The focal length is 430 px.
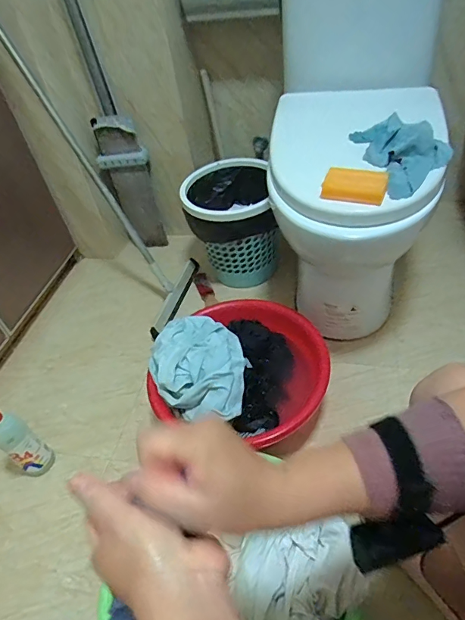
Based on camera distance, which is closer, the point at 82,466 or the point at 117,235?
the point at 82,466

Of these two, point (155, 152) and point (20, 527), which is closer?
point (20, 527)

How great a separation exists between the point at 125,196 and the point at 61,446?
2.272 feet

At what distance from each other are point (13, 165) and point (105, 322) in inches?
19.45

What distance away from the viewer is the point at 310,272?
0.912 m

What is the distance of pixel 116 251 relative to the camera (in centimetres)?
130.9

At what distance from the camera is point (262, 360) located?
90.1cm

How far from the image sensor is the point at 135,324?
1135mm

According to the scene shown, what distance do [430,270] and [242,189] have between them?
55.5cm

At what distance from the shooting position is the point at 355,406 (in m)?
0.919

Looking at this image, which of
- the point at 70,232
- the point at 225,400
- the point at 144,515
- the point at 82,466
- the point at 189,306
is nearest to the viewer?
the point at 144,515

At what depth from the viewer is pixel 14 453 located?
2.730 ft

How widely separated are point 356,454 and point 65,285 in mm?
1141

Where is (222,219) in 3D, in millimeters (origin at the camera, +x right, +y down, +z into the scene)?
(-22, -214, 1008)

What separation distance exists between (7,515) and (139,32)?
1060mm

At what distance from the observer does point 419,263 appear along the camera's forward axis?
1133mm

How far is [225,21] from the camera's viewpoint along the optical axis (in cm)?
107.9

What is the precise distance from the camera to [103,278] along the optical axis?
1.292m

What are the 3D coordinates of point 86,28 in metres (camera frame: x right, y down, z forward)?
(-0.329, -0.640, 0.992)

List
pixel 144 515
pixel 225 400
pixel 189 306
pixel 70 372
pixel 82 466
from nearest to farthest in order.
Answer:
pixel 144 515, pixel 225 400, pixel 82 466, pixel 70 372, pixel 189 306

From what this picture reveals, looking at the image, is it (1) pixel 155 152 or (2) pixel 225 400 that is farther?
(1) pixel 155 152

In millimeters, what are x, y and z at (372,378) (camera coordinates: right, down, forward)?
(323, 157, 960)

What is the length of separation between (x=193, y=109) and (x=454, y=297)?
860mm
